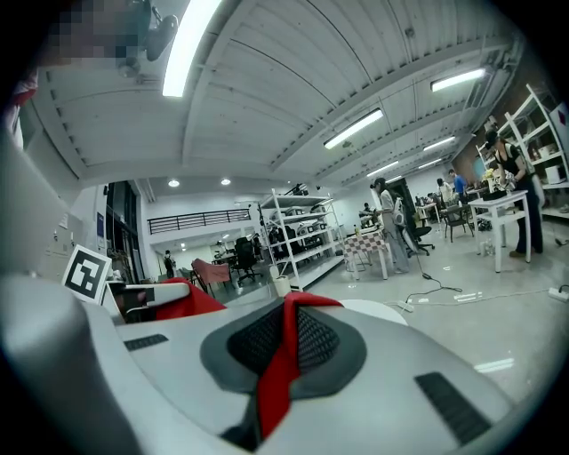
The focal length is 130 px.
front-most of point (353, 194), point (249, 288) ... Point (249, 288).
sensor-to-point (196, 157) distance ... 2.0 m.
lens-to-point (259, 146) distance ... 2.3 m.
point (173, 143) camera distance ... 1.5 m.
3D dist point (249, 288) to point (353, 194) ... 4.7 m.
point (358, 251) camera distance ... 2.0 m.
